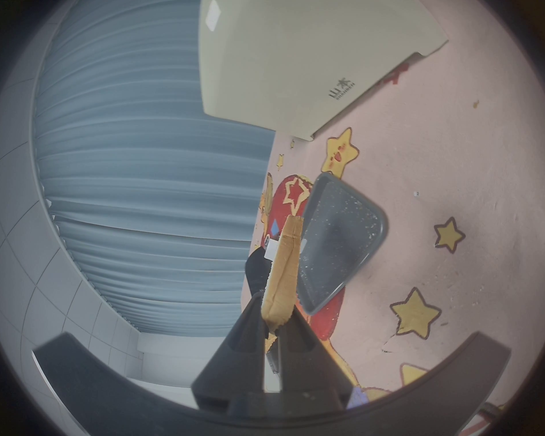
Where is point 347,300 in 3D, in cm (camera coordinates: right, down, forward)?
(7.6, 8.4, 13.0)

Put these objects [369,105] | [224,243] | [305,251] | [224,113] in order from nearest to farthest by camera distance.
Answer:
1. [369,105]
2. [224,113]
3. [305,251]
4. [224,243]

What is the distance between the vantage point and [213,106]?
146 mm

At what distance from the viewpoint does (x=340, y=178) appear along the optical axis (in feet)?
0.502

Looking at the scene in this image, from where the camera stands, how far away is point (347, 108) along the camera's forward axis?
13.7 cm

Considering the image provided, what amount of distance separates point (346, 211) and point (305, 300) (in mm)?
128

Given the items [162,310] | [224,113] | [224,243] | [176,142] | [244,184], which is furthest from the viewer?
[162,310]

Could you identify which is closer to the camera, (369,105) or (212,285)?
(369,105)

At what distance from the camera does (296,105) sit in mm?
141

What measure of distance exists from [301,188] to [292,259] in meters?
0.178

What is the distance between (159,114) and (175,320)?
2854 millimetres

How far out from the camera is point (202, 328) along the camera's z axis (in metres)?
2.298

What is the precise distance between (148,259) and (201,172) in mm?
1005

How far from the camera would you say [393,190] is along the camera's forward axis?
0.096 meters

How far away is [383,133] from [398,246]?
0.314 ft

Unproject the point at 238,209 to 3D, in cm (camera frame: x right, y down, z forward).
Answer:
(-24.9, -6.1, 107.3)

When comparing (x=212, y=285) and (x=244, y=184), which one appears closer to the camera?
(x=244, y=184)

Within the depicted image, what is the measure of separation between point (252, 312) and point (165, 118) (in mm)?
999

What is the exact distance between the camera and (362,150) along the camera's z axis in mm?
124

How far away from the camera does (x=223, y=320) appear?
7.143 ft

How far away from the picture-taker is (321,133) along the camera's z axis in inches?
7.41

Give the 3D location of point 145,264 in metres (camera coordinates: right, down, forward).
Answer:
(-1.232, 0.455, 1.137)
